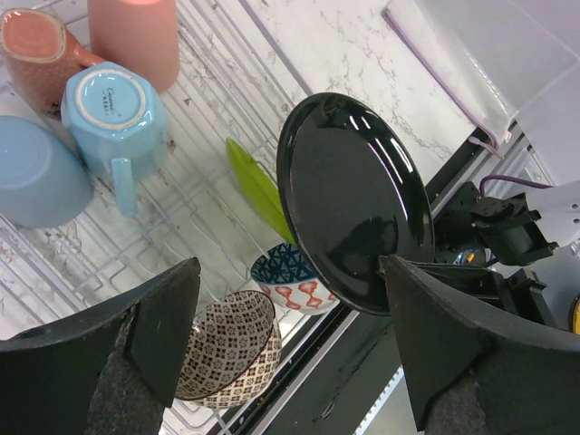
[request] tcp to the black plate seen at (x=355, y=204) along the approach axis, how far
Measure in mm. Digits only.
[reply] 85
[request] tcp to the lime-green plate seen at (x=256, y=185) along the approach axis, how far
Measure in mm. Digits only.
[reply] 138
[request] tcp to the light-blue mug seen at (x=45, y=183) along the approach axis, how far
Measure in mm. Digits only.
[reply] 97
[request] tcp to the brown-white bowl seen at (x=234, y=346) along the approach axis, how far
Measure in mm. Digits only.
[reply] 53
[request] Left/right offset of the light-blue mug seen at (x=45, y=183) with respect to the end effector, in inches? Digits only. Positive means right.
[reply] -6.9
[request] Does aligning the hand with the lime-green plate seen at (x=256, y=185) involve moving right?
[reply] no
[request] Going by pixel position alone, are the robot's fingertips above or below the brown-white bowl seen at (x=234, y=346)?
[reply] above
